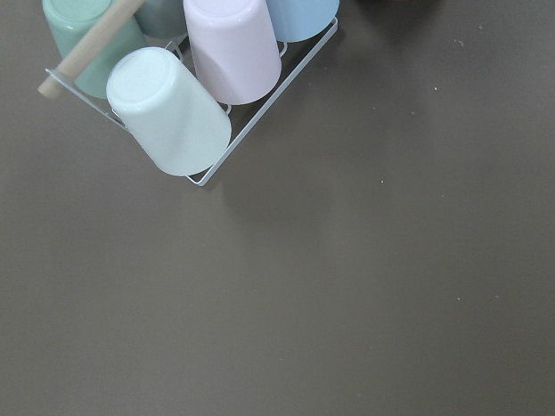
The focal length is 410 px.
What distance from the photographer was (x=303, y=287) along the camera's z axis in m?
0.411

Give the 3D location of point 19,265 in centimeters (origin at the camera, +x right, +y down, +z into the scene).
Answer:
(-27.9, 6.3, 44.6)

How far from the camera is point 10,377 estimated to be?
43.2 centimetres

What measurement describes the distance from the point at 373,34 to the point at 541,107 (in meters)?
0.181

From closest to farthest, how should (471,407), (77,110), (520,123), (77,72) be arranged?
(77,72) < (471,407) < (520,123) < (77,110)

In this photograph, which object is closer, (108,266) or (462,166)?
(462,166)

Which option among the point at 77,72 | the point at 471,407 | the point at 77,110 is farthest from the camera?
the point at 77,110

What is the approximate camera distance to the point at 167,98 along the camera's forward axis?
0.927 ft

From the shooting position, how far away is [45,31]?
477 mm

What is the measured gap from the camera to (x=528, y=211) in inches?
15.60

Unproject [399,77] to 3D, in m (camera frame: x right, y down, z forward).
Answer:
(0.125, -0.134, 0.426)

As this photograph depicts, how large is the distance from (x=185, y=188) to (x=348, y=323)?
0.707 feet

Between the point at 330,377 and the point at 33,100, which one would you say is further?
the point at 33,100

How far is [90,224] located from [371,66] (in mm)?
340

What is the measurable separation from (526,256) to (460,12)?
0.255 metres

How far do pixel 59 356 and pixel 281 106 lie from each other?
349mm

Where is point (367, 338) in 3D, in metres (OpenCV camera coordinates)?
(0.087, 0.125, 0.398)

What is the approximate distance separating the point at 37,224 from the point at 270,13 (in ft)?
1.081

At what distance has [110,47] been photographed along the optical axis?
1.032 feet

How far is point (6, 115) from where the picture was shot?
1.541 feet

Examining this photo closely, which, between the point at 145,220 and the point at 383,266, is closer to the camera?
the point at 383,266

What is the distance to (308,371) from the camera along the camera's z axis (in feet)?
1.313

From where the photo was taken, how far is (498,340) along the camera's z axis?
385mm
